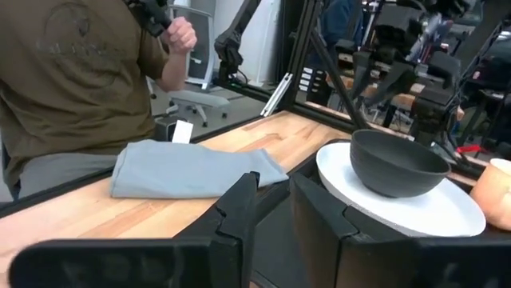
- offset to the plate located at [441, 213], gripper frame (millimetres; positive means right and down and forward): [+282, +188, +246]
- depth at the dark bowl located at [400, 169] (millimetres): 364
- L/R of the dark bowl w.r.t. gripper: right
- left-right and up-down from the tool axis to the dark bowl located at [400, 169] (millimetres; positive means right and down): [+195, +106]
